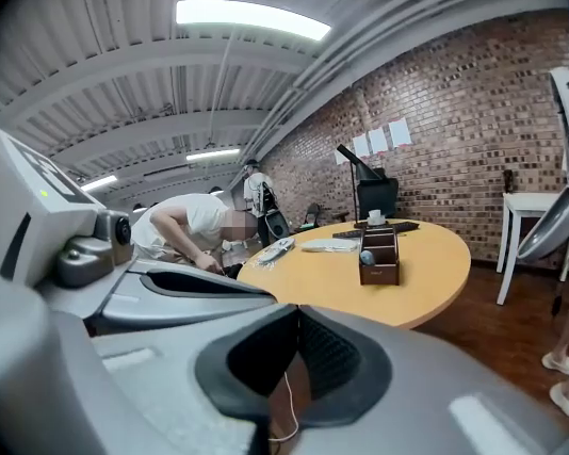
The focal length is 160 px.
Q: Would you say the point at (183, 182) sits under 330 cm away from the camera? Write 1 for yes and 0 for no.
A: 0
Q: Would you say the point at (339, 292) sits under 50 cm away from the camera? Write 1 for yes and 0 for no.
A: 1
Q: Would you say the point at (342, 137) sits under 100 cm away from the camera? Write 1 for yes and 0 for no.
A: 0
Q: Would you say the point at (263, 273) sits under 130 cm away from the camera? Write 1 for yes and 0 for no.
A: 1
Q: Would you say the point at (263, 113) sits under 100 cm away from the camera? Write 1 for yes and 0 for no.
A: 0
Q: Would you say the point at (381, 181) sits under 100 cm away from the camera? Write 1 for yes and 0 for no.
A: 0
